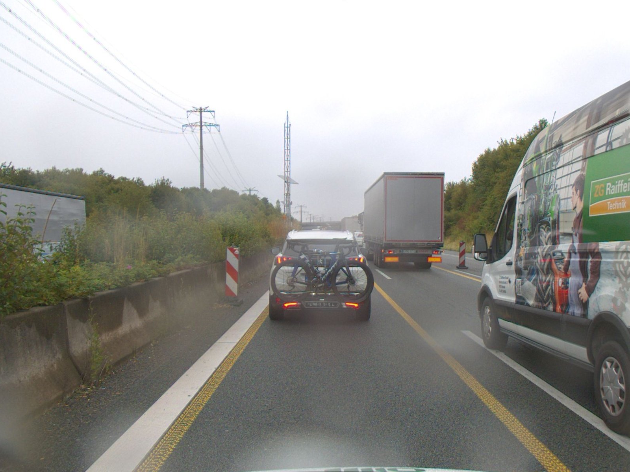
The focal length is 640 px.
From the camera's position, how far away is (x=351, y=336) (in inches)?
383

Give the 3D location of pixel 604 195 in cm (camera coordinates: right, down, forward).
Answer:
(242, -32, 521)

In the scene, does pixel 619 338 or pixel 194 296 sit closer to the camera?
pixel 619 338

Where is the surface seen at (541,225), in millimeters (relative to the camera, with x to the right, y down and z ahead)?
(2422, -103, 6708)

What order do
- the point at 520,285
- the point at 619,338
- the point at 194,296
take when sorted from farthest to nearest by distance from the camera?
the point at 194,296
the point at 520,285
the point at 619,338

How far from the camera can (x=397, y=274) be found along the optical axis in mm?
24412

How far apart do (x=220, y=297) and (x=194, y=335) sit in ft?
14.0

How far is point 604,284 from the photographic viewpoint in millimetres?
5197

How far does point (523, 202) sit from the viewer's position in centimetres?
769

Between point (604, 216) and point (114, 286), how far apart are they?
5.67m

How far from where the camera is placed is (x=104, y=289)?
7905 millimetres

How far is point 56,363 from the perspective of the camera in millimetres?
5963

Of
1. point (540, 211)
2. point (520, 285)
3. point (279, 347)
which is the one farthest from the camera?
point (279, 347)

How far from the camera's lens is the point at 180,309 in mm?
10598

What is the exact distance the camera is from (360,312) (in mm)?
9951

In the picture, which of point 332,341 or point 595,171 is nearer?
point 595,171

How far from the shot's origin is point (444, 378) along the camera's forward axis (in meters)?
6.80

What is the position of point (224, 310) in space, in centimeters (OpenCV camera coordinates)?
(-184, 145, 1305)

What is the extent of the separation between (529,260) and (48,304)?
16.5 ft

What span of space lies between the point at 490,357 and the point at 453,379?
4.53 ft

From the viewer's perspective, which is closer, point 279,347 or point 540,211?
point 540,211

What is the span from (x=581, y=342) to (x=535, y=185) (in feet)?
6.62

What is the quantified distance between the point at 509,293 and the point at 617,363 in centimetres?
285
